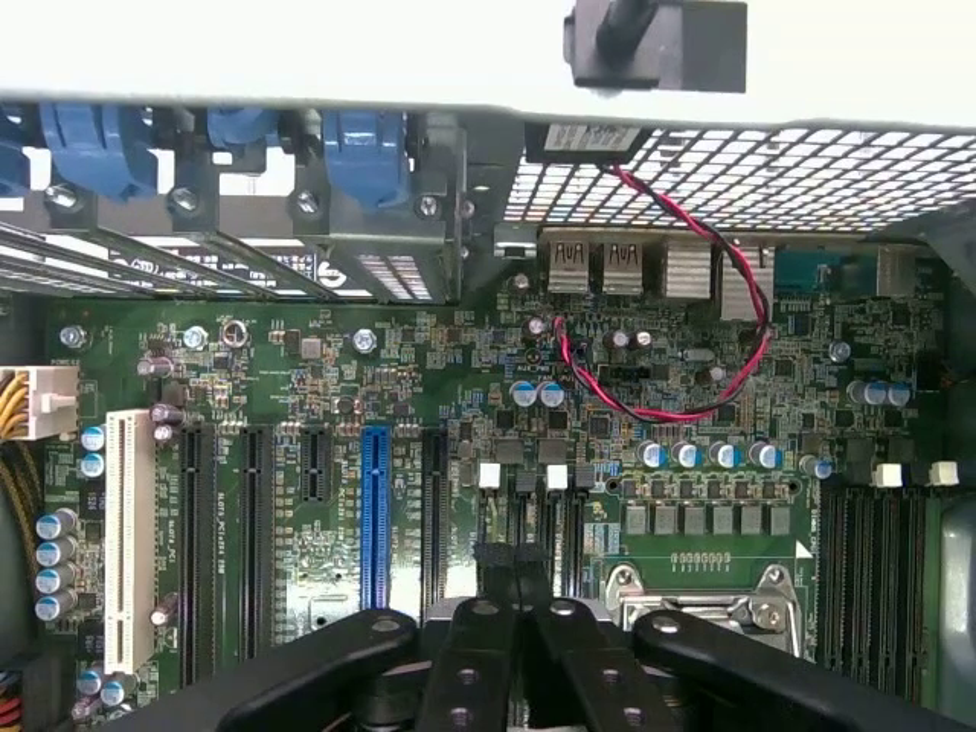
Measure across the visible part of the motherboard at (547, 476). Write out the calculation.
Real span ≈ 31.0 cm
Edge pixels: (77, 512), (938, 447)
Span in pixels = sqrt((938 - 77)^2 + (512 - 447)^2) = 863 px
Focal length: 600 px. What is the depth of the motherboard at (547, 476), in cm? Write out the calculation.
Depth = focal length * real span / span in pixels = 600 * 31.0 / 863 = 21.6 cm
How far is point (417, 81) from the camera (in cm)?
6.1
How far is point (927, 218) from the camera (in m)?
0.162
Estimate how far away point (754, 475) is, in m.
0.217
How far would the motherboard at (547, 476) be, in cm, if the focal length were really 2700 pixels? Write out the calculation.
Depth = focal length * real span / span in pixels = 2700 * 31.0 / 863 = 97.0 cm
